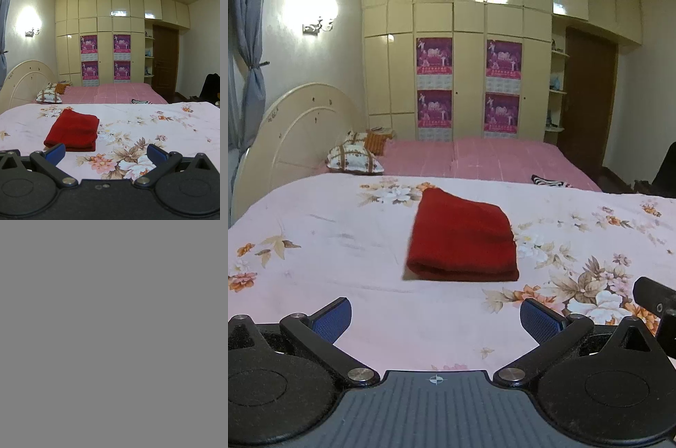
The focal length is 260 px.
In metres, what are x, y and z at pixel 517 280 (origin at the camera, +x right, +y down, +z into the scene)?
(0.124, 0.104, 0.464)

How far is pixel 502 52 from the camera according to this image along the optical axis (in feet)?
7.562

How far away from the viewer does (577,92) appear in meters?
2.871

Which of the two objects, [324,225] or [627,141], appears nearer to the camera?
[324,225]

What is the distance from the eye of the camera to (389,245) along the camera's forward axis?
549mm

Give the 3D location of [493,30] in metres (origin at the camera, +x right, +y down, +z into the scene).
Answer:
(0.479, -2.087, 2.152)

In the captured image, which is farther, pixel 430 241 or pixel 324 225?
pixel 324 225

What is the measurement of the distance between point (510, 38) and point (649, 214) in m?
2.463

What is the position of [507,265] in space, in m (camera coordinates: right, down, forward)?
(0.107, 0.079, 0.485)

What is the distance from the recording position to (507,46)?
7.406ft

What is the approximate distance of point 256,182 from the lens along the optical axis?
3.635ft

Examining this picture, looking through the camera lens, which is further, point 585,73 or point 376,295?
point 585,73

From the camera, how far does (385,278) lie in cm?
45.8

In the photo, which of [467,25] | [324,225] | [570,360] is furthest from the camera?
[467,25]

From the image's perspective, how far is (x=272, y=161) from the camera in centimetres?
120.9

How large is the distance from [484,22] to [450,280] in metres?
2.818

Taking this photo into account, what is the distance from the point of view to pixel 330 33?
5.152ft

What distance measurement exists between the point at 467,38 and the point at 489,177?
1.871m

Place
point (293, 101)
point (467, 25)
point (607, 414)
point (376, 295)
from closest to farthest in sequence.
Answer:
point (607, 414), point (376, 295), point (293, 101), point (467, 25)

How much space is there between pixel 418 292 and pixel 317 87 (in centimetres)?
183.4

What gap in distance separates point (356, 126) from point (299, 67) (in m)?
1.001

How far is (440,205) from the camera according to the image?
0.613m

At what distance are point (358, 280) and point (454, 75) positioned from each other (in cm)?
267.1
